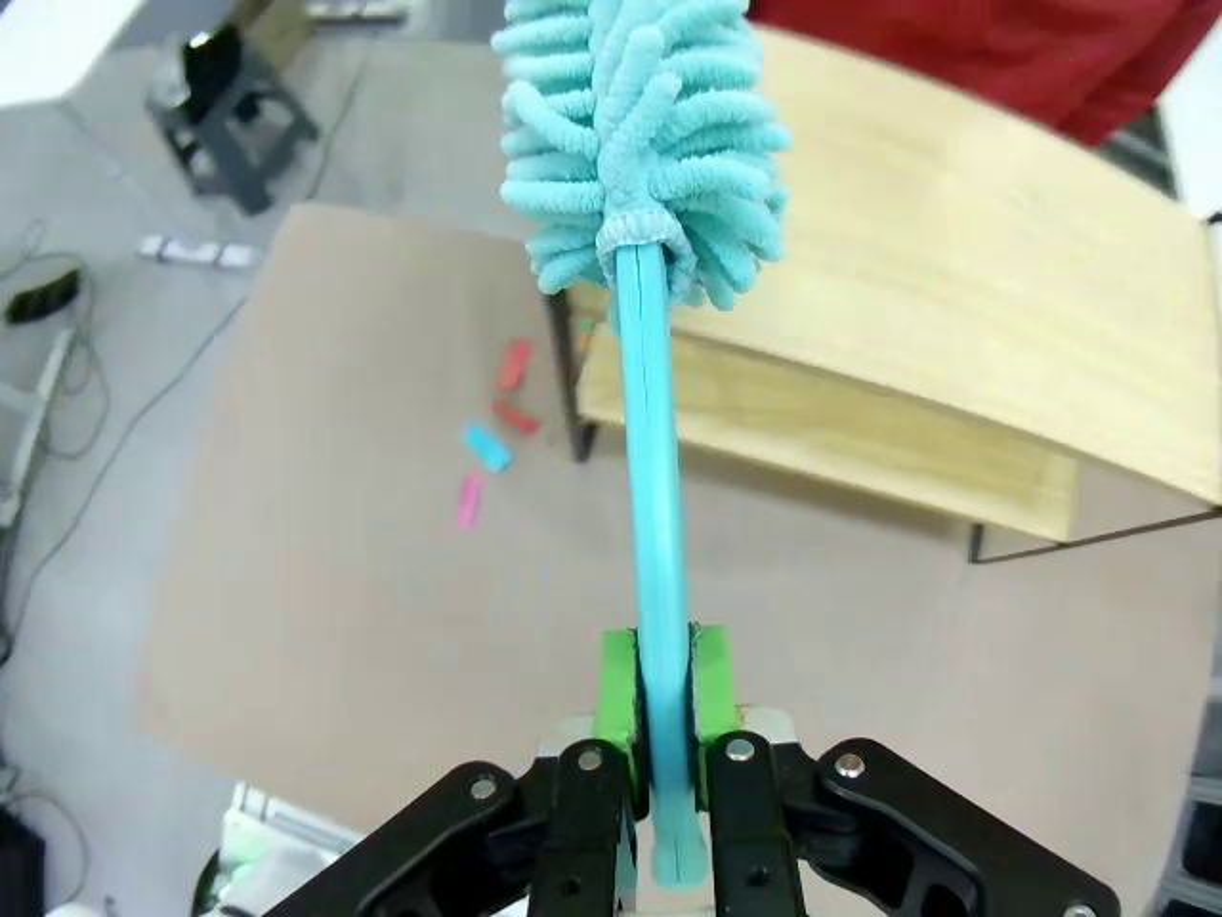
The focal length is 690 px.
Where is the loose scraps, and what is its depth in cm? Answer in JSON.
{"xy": [489, 438], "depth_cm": 63.5}
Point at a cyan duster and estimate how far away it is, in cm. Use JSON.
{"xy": [650, 438], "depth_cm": 12.7}
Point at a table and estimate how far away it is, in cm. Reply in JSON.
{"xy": [342, 574], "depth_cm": 60.8}
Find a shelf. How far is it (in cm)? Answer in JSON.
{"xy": [919, 285], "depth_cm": 30.2}
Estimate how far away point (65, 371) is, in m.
1.551
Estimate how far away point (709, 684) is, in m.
0.123
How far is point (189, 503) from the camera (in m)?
0.616
